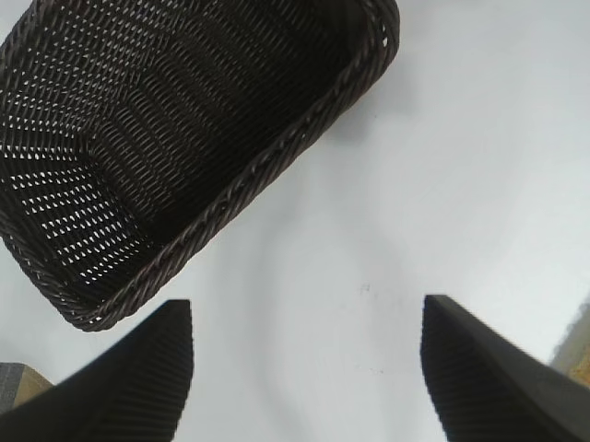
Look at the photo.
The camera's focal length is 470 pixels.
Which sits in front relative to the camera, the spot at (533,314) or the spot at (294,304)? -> spot at (533,314)
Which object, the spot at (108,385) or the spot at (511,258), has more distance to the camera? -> spot at (511,258)
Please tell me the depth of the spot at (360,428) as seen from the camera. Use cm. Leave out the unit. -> 35.5
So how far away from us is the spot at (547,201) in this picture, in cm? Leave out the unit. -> 31.6
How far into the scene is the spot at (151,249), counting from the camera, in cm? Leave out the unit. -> 37.9
